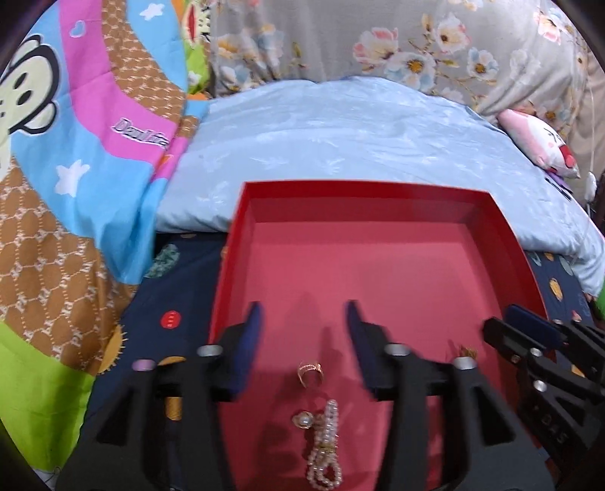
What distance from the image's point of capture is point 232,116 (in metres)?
0.470

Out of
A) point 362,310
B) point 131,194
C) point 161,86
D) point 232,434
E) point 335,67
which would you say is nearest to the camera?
point 232,434

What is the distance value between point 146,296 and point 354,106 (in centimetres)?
66.6

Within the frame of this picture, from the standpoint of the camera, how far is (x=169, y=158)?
0.926 feet

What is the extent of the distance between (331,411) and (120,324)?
0.678 feet

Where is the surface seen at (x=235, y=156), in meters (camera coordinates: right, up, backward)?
(-0.095, 0.126, -0.302)

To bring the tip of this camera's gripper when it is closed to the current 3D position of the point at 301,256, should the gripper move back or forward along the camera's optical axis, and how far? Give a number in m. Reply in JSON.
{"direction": "forward", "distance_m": 0.063}

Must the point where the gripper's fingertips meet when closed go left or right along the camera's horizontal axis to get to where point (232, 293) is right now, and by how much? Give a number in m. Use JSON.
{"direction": "left", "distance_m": 0.045}

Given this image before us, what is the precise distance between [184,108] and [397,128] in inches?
18.01

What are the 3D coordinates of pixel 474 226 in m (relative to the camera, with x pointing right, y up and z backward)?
(0.186, 0.021, -0.201)

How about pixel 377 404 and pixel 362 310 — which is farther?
pixel 362 310

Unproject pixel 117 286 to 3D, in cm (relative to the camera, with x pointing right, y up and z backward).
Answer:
(-19.5, -4.3, -18.4)

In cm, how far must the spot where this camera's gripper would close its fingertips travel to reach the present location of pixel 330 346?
4.4

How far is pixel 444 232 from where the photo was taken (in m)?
0.207

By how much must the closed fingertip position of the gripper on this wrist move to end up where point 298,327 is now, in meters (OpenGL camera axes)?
(-0.002, -0.024, -0.028)

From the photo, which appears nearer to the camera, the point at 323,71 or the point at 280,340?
the point at 280,340

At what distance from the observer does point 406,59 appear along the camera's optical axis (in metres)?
0.624

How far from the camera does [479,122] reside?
2.199 ft

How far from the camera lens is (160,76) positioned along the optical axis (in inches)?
12.45

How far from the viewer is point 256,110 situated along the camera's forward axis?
49.8 centimetres

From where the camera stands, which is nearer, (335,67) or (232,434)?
(232,434)

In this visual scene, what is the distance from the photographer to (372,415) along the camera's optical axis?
11.8 cm

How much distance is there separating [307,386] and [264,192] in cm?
15.0

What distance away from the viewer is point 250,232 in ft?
0.638

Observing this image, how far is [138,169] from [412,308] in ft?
1.110

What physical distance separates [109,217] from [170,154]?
156 millimetres

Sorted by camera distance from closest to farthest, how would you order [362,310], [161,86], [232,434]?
[232,434] → [362,310] → [161,86]
